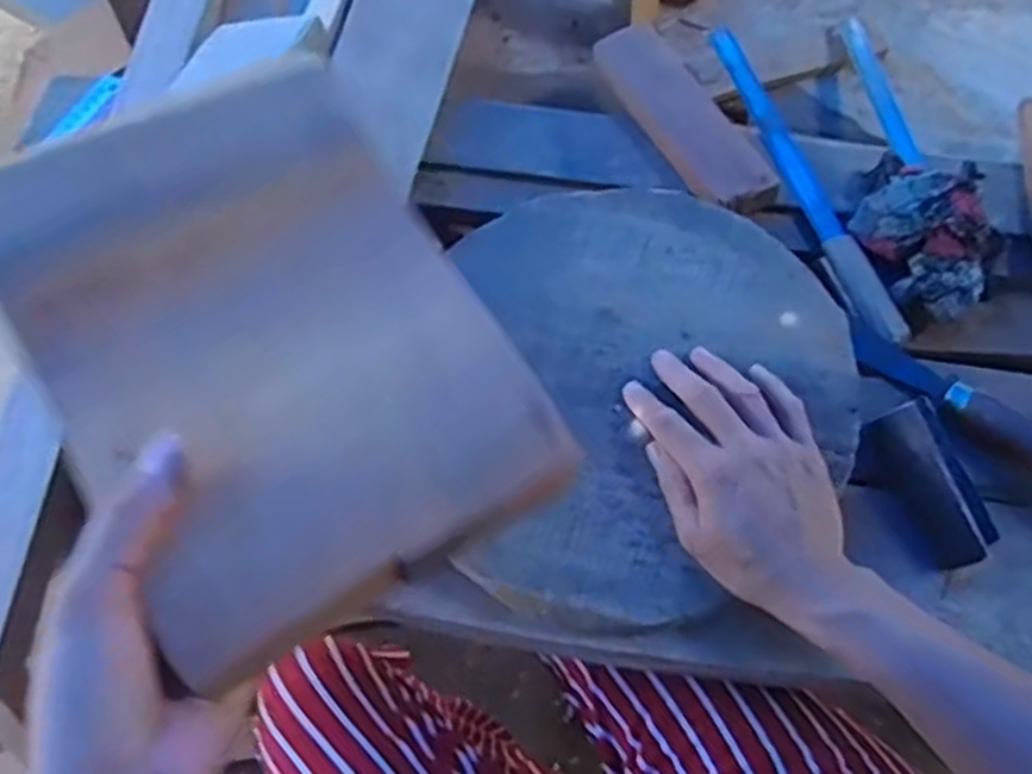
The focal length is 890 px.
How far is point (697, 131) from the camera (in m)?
0.644
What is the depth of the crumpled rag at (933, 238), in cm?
60.1
